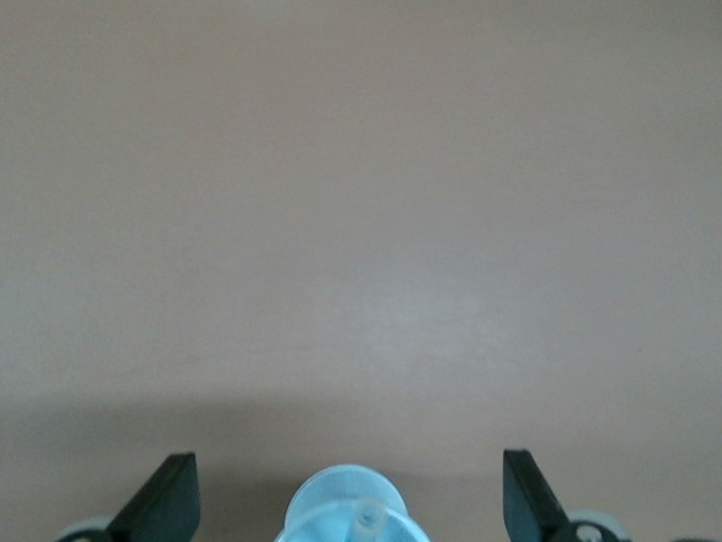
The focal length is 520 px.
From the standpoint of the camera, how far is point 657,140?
1.314 feet

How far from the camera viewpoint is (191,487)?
0.15m

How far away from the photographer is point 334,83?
1.298 ft

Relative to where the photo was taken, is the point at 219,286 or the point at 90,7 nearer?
the point at 219,286

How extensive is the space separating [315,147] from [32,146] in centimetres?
20.0

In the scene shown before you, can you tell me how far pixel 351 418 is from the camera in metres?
0.35

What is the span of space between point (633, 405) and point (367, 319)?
20.0cm

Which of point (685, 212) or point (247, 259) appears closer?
point (247, 259)

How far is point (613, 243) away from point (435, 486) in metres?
0.22

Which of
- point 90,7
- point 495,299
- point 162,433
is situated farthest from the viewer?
point 90,7

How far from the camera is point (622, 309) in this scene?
37.2 cm

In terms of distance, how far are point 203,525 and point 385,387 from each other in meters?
0.14

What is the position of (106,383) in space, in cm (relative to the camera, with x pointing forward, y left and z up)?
(34.5, 16.7, -7.4)

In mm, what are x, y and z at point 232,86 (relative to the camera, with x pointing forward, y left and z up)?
(391, 96, 139)

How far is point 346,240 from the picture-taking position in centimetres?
37.2

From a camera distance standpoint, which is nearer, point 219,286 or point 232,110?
point 219,286

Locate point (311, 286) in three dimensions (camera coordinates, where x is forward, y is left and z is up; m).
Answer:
(0.365, 0.034, -0.011)

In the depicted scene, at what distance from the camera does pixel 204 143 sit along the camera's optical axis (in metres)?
0.38

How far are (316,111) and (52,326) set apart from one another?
0.775ft

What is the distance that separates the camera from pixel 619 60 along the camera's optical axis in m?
0.41

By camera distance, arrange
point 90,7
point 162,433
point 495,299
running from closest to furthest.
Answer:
1. point 162,433
2. point 495,299
3. point 90,7

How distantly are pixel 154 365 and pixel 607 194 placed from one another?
1.157 feet

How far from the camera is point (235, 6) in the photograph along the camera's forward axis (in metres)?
0.40
